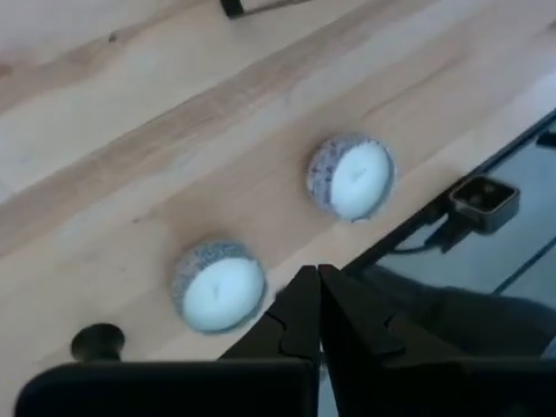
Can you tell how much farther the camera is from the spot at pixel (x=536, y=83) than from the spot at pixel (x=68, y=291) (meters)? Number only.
0.145
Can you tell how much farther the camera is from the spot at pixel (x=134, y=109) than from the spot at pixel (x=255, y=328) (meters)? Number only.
0.140
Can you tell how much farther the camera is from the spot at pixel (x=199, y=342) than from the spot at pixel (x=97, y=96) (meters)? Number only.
0.085
